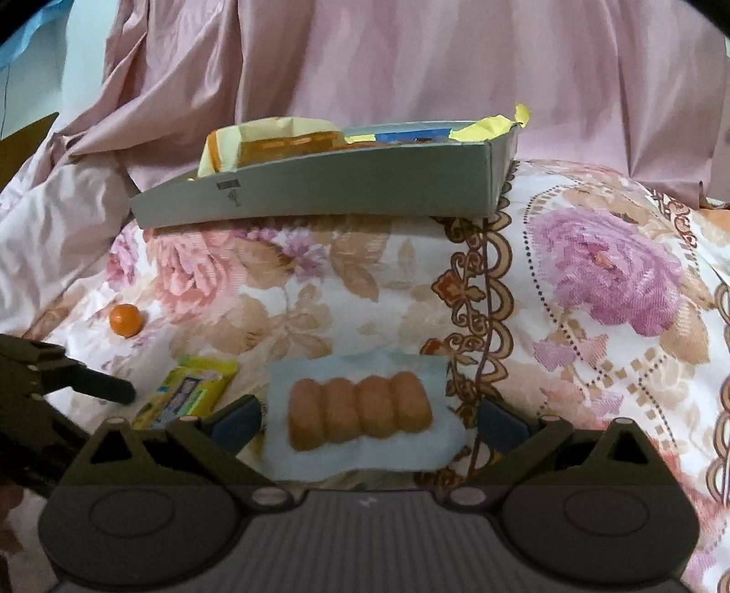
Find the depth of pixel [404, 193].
About 15.9 centimeters.

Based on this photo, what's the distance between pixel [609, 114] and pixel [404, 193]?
About 46.3 centimeters.

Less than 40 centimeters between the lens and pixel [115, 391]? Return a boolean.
True

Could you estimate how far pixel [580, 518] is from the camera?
About 4.2 centimeters.

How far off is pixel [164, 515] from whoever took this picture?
About 4.3 centimeters.

